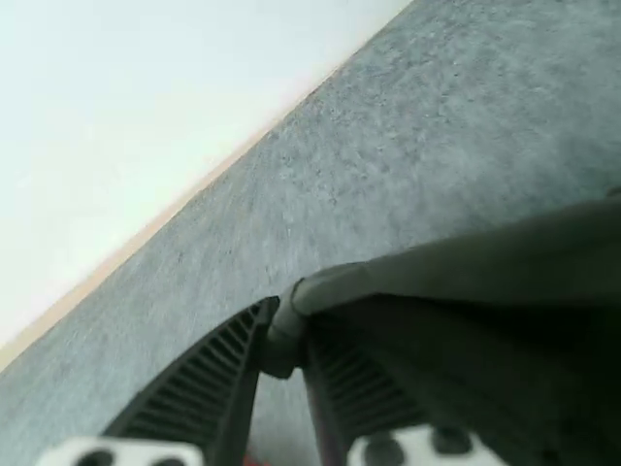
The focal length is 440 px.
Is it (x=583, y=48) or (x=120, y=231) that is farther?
(x=120, y=231)

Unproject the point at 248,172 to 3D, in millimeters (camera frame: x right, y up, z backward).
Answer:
(-48, 49, -350)

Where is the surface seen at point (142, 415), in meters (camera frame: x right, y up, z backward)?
(-0.032, -0.034, -0.084)

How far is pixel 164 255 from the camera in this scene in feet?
1.210

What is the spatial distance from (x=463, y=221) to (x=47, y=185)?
309 millimetres

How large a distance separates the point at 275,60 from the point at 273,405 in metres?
0.241

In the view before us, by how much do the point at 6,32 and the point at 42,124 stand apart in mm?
65

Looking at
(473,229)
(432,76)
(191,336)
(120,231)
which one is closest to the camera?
(473,229)

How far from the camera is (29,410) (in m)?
0.393

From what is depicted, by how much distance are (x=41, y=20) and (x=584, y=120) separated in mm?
312

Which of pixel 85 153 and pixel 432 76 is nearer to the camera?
pixel 432 76

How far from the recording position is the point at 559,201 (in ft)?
0.694

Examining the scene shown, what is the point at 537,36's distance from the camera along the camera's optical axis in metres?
0.254

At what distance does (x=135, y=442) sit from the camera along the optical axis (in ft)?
0.249

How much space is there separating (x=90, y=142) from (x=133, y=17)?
3.93 inches

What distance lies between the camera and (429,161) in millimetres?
261

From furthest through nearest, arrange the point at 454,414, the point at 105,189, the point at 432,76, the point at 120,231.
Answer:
the point at 120,231 > the point at 105,189 > the point at 432,76 > the point at 454,414

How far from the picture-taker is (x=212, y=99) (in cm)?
33.6

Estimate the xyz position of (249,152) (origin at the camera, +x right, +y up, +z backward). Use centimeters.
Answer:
(-4.9, 6.7, -35.9)

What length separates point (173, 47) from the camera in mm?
300

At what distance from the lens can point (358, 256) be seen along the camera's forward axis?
0.862 ft

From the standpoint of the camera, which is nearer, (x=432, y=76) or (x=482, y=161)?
(x=482, y=161)

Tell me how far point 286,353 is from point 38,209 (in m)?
0.324
